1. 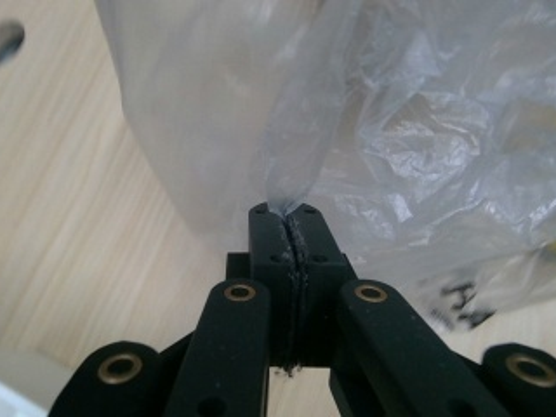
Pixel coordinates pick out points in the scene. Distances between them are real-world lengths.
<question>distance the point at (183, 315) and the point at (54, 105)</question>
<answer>It comes to 19.9 cm.</answer>
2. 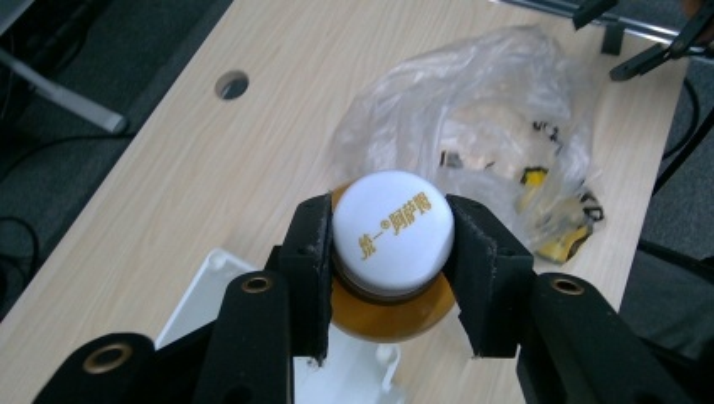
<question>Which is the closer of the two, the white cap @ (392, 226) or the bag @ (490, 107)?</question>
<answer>The white cap sits closer.</answer>
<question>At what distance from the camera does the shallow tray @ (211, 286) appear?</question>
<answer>The depth is 34.9 cm.</answer>
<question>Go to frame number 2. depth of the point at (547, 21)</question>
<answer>About 47.0 cm from the camera.</answer>
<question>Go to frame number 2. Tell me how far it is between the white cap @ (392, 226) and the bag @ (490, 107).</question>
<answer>I'd say 39.1 cm.</answer>
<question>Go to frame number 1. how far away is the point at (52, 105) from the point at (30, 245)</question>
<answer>Somewhere around 11.4 cm.</answer>
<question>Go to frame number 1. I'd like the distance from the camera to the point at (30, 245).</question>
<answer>About 24.9 cm from the camera.</answer>
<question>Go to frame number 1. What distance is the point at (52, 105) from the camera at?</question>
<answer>28.4 cm or so.</answer>
